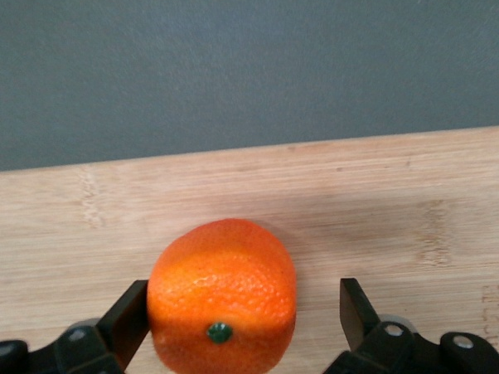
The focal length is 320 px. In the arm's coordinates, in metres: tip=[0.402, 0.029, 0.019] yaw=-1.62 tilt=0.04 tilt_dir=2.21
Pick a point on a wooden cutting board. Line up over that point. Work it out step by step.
Wooden cutting board: pixel (373, 201)
Where the gripper would land: (247, 300)
Offset right in the picture ≈ 0.067 m
Offset up in the picture ≈ 0.048 m
Picture right, in the arm's axes = (cos(yaw), sin(yaw)) = (cos(-1.62), sin(-1.62)) = (-0.049, -0.999)
Picture up, in the arm's axes = (-sin(yaw), cos(yaw)) = (0.999, -0.049)
Move = offset right × picture right + offset up × picture up = 0.067 × (-0.049, -0.999) + 0.048 × (0.999, -0.049) = (0.045, -0.069) m
New position = tip + move = (0.402, 0.029) + (0.045, -0.069) = (0.447, -0.040) m
Length of the move = √(0.045² + (-0.069)²) = 0.082 m
Lined up to begin with (within 0.02 m)? 0.082 ≥ 0.02, so no
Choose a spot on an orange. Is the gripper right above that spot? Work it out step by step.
Orange: pixel (225, 294)
Where the gripper would land: (247, 300)
Offset right in the picture ≈ -0.003 m
Offset up in the picture ≈ 0.024 m
Picture right, in the arm's axes = (cos(yaw), sin(yaw)) = (cos(-1.62), sin(-1.62)) = (-0.049, -0.999)
Picture up, in the arm's axes = (-sin(yaw), cos(yaw)) = (0.999, -0.049)
Move = offset right × picture right + offset up × picture up = -0.003 × (-0.049, -0.999) + 0.024 × (0.999, -0.049) = (0.024, 0.002) m
New position = tip + move = (0.402, 0.029) + (0.024, 0.002) = (0.426, 0.031) m
Length of the move = √(0.024² + 0.002²) = 0.024 m
Lined up (within 0.02 m)? 0.024 ≥ 0.02, so no
